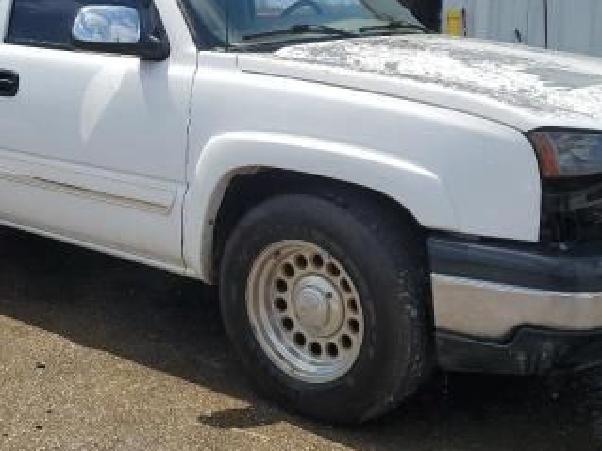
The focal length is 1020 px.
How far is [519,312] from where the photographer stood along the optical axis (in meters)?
3.26

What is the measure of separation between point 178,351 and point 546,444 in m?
1.60

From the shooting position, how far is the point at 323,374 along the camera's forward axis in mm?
3748

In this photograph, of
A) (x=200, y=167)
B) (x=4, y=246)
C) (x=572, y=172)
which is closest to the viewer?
(x=572, y=172)

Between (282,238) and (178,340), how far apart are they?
46.3 inches

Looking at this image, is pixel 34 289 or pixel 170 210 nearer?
pixel 170 210

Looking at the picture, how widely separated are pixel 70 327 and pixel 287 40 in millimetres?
1724

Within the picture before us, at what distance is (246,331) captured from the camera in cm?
388

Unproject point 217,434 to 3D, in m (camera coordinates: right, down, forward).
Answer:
(-0.30, 0.75, 3.69)

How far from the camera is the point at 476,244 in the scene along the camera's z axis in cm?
330

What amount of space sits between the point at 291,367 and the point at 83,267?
226 cm

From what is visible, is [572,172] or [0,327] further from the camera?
[0,327]

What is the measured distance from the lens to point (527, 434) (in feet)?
12.6

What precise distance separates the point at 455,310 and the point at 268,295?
2.61 ft

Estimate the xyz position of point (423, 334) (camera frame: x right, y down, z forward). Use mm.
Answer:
(406, 364, 3498)

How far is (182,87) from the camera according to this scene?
3905 millimetres

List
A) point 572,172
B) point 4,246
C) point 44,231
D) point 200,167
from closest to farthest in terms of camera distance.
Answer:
point 572,172 < point 200,167 < point 44,231 < point 4,246

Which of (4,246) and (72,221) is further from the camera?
(4,246)

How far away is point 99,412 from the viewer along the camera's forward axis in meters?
3.82

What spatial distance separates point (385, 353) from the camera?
137 inches

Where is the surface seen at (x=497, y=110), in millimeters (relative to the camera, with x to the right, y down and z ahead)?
(613, -364, 3267)

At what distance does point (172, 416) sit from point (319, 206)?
3.22 ft

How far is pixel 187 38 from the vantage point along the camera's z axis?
3.96m
